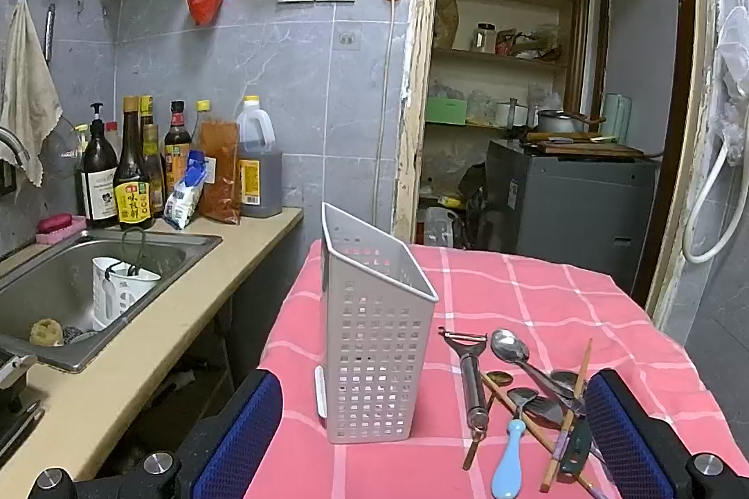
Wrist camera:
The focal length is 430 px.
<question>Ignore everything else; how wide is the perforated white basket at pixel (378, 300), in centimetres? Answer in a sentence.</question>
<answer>For the perforated white basket at pixel (378, 300), the width is 7.0 cm.</answer>
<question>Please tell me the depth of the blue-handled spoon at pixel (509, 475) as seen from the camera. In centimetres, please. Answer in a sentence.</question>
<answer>From where the picture was taken, the blue-handled spoon at pixel (509, 475) is about 29.4 cm away.</answer>
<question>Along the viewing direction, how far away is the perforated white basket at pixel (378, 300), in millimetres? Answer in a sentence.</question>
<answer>From the viewpoint of this photo, the perforated white basket at pixel (378, 300) is 273 mm away.</answer>
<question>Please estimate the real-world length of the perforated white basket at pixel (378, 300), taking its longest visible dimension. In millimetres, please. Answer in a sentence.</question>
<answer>The span of the perforated white basket at pixel (378, 300) along its longest direction is 181 mm.</answer>
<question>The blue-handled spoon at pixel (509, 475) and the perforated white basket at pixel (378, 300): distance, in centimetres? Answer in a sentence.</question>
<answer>As the crow flies, the blue-handled spoon at pixel (509, 475) to the perforated white basket at pixel (378, 300) is 17.0 cm.</answer>
